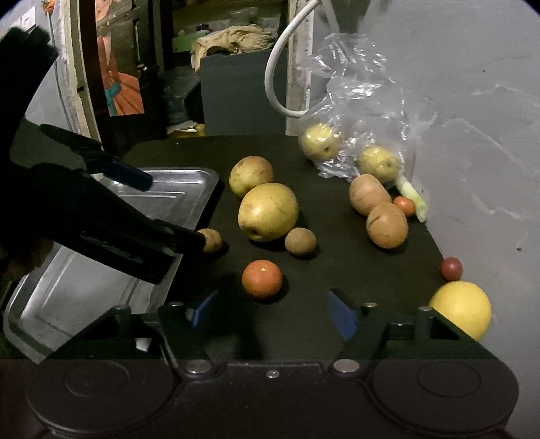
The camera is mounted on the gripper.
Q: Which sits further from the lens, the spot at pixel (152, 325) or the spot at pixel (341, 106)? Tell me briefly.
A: the spot at pixel (341, 106)
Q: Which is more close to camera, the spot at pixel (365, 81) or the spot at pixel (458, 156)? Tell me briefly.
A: Closer: the spot at pixel (458, 156)
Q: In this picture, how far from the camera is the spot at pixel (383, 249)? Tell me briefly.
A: Looks like 0.254m.
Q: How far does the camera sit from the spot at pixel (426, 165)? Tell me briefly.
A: Somewhere near 0.278m.
